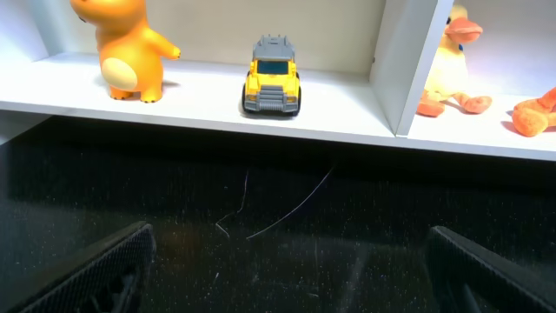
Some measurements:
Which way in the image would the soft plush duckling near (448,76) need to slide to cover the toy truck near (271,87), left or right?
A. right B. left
B
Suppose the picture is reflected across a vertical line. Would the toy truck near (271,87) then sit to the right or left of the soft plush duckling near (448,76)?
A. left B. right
B
